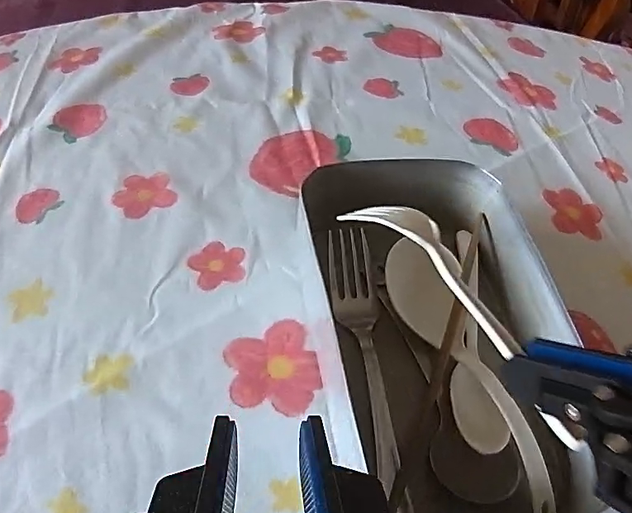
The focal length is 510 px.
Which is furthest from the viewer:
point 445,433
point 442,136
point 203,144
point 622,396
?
point 442,136

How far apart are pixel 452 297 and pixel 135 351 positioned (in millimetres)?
174

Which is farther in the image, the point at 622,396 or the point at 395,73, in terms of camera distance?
the point at 395,73

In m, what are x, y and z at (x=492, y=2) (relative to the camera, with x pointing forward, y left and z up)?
(0.929, -0.377, 0.536)

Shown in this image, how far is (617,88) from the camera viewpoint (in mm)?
533

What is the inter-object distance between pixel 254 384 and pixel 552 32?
25.17 inches

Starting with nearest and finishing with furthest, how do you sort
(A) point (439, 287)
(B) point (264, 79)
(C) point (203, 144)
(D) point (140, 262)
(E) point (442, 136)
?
(A) point (439, 287) < (D) point (140, 262) < (C) point (203, 144) < (E) point (442, 136) < (B) point (264, 79)

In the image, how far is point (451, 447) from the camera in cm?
22.4

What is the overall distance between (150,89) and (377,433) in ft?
1.12

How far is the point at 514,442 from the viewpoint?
0.717 ft

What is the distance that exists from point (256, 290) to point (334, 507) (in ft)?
0.69

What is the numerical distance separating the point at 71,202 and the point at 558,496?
1.152ft

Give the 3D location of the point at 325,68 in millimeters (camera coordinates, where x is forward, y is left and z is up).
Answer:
(455, -12, 176)

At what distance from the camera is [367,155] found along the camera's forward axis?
0.37 metres

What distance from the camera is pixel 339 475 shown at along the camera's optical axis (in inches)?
3.66

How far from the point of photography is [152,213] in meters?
0.32

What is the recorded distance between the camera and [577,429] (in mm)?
146

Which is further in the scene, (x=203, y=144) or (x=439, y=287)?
(x=203, y=144)

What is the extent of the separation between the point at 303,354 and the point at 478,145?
0.800 feet

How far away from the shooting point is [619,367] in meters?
0.16

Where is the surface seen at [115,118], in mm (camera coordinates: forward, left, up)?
(385, 162, 117)

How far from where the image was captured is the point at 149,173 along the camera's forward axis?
0.34 meters

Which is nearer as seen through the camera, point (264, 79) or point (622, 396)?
point (622, 396)
